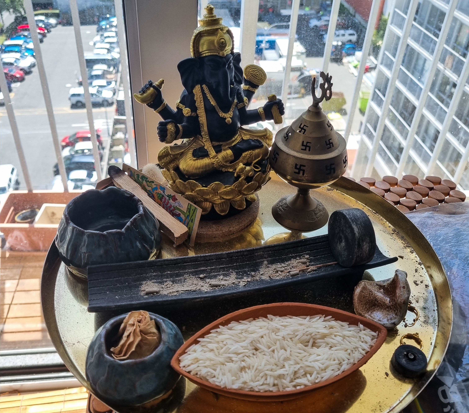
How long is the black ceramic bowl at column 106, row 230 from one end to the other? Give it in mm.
72
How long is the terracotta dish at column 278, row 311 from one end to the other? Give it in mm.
136
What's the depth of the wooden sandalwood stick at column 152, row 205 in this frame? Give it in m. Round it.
0.52
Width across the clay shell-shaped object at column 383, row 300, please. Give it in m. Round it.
0.04
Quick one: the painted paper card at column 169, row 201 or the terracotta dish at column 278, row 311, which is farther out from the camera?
painted paper card
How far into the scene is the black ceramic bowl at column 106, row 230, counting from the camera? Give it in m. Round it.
0.48
